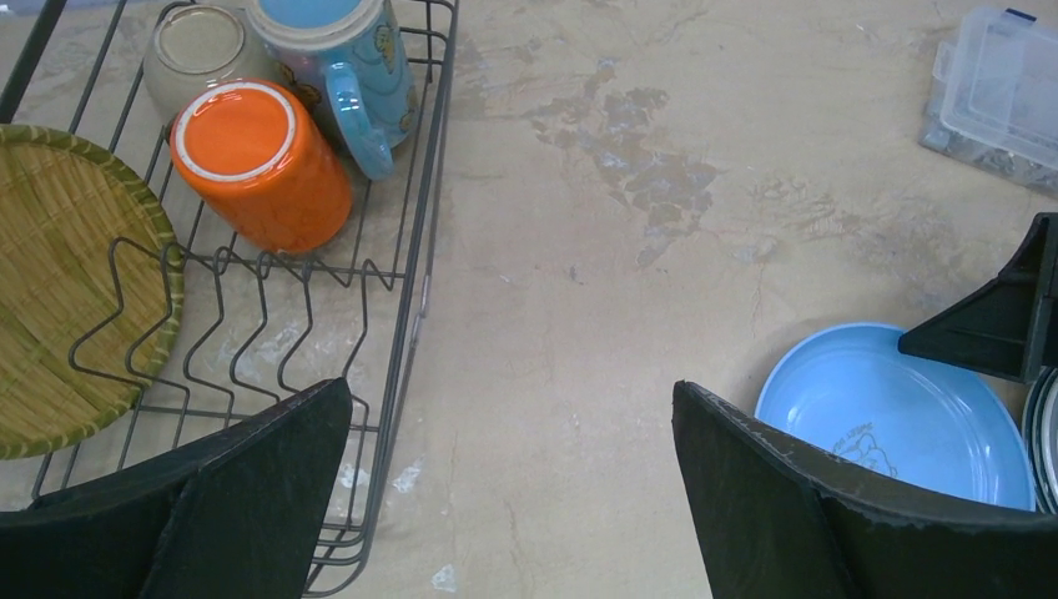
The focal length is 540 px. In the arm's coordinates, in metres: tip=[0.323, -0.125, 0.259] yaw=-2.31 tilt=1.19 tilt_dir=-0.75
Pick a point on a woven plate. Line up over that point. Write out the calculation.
Woven plate: at (79, 202)
Going straight down, the gripper lands at: (506, 456)
Error right in the picture ≈ -0.256 m
Error up in the picture ≈ 0.133 m
Picture right, in the arm's axes = (cos(yaw), sin(yaw)) = (cos(-2.31), sin(-2.31)) = (-0.674, -0.739)
Picture up, in the arm's axes = (-sin(yaw), cos(yaw)) = (0.739, -0.674)
Move = error right × picture right + error up × picture up = -0.256 × (-0.674, -0.739) + 0.133 × (0.739, -0.674) = (0.271, 0.100) m
Goal = tip + move = (0.323, -0.125) + (0.271, 0.100) = (0.594, -0.025) m
Distance to move = √(0.271² + 0.100²) = 0.289 m
Lined up already (within 0.02 m)? 0.289 ≥ 0.02, so no
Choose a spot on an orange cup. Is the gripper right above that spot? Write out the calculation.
Orange cup: at (255, 159)
Going straight down, the gripper lands at: (506, 456)
Error right in the picture ≈ -0.154 m
Error up in the picture ≈ 0.159 m
Picture right, in the arm's axes = (cos(yaw), sin(yaw)) = (cos(-2.31), sin(-2.31)) = (-0.674, -0.739)
Picture up, in the arm's axes = (-sin(yaw), cos(yaw)) = (0.739, -0.674)
Move = error right × picture right + error up × picture up = -0.154 × (-0.674, -0.739) + 0.159 × (0.739, -0.674) = (0.221, 0.007) m
Goal = tip + move = (0.323, -0.125) + (0.221, 0.007) = (0.544, -0.118) m
Distance to move = √(0.221² + 0.007²) = 0.221 m
Lined up (within 0.02 m)? 0.221 ≥ 0.02, so no
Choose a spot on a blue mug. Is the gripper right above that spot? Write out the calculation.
Blue mug: at (332, 38)
Going straight down, the gripper lands at: (506, 456)
Error right in the picture ≈ -0.107 m
Error up in the picture ≈ 0.219 m
Picture right, in the arm's axes = (cos(yaw), sin(yaw)) = (cos(-2.31), sin(-2.31)) = (-0.674, -0.739)
Picture up, in the arm's axes = (-sin(yaw), cos(yaw)) = (0.739, -0.674)
Move = error right × picture right + error up × picture up = -0.107 × (-0.674, -0.739) + 0.219 × (0.739, -0.674) = (0.234, -0.069) m
Goal = tip + move = (0.323, -0.125) + (0.234, -0.069) = (0.557, -0.194) m
Distance to move = √(0.234² + (-0.069)²) = 0.244 m
Lined up (within 0.02 m)? 0.244 ≥ 0.02, so no
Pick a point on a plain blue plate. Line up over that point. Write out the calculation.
Plain blue plate: at (901, 412)
Going straight down, the gripper lands at: (506, 456)
Error right in the picture ≈ 0.295 m
Error up in the picture ≈ 0.035 m
Picture right, in the arm's axes = (cos(yaw), sin(yaw)) = (cos(-2.31), sin(-2.31)) = (-0.674, -0.739)
Picture up, in the arm's axes = (-sin(yaw), cos(yaw)) = (0.739, -0.674)
Move = error right × picture right + error up × picture up = 0.295 × (-0.674, -0.739) + 0.035 × (0.739, -0.674) = (-0.173, -0.242) m
Goal = tip + move = (0.323, -0.125) + (-0.173, -0.242) = (0.150, -0.367) m
Distance to move = √((-0.173)² + (-0.242)²) = 0.297 m
Lined up already (within 0.02 m)? 0.297 ≥ 0.02, so no
